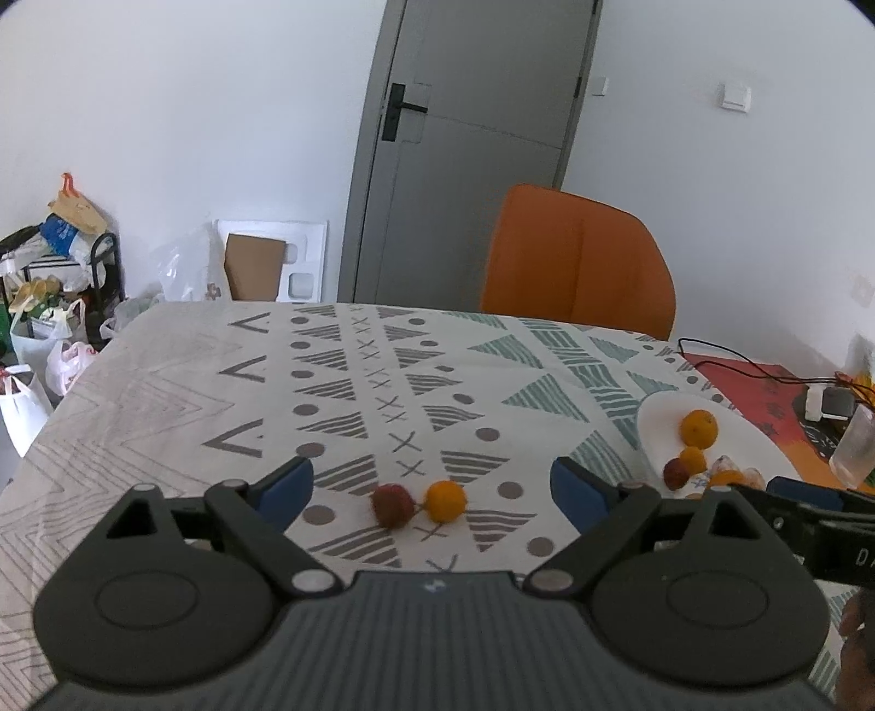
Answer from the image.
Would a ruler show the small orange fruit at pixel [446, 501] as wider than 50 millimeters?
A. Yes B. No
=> B
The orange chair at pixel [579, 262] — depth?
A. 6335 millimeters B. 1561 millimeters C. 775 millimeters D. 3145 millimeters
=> C
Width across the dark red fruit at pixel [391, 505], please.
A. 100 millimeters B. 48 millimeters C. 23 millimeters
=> C
